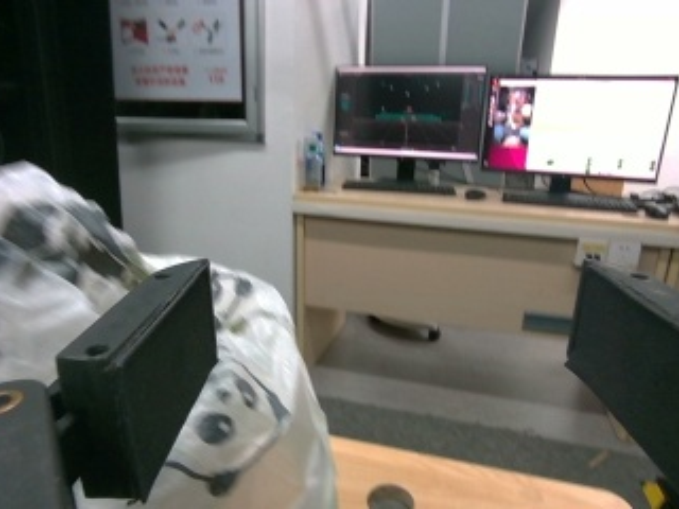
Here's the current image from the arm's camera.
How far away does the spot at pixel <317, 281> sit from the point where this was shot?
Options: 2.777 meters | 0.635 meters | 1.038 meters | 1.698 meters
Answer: 1.698 meters
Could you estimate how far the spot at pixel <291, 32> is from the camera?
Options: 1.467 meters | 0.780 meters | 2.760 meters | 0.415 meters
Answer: 1.467 meters
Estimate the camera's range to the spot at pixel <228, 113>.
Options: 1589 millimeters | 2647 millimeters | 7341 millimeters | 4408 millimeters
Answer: 1589 millimeters
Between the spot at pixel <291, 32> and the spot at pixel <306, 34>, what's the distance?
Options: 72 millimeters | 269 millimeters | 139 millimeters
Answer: 139 millimeters
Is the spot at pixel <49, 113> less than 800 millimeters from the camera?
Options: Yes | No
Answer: No
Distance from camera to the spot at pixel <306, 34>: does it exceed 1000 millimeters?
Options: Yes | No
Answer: Yes
